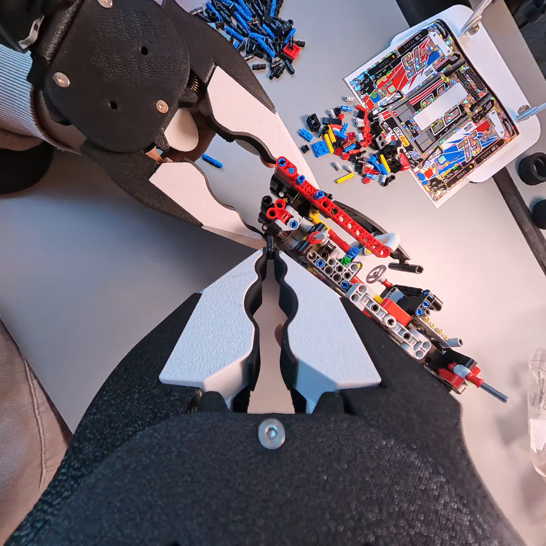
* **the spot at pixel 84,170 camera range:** 23.2 cm
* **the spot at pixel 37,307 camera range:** 21.7 cm
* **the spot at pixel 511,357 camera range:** 30.5 cm
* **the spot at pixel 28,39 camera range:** 9.3 cm
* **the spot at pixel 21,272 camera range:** 21.7 cm
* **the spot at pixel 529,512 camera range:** 29.3 cm
